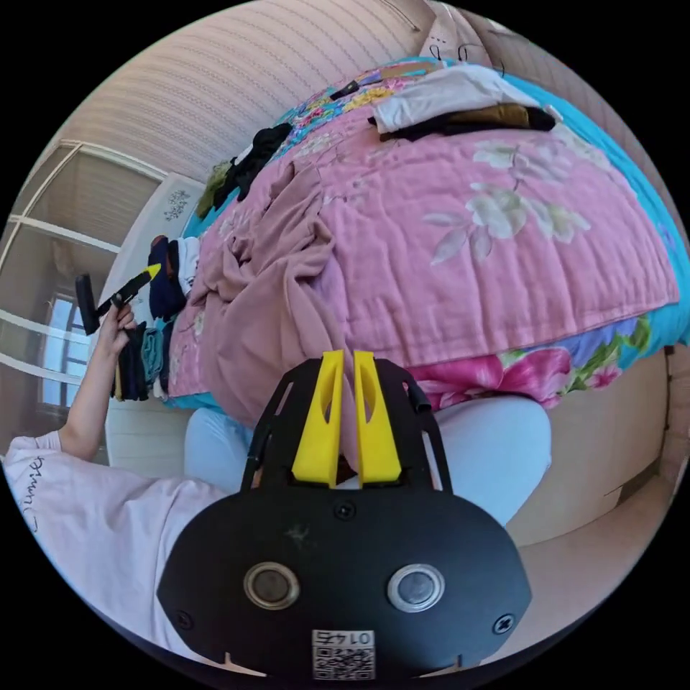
Input: What depth would a depth sensor at the camera report for the surface at (x=390, y=238)? (Unit: centimeters) Format: JSON
Output: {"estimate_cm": 20.7}
Input: Is the surface at (x=431, y=374) or is the surface at (x=405, y=464) the farther one from the camera? Format: JSON
Output: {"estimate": "surface at (x=431, y=374)"}
Input: Tell me the distance from the viewpoint to the surface at (x=211, y=421). (Unit: centimeters) Format: JSON
Output: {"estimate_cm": 44.0}
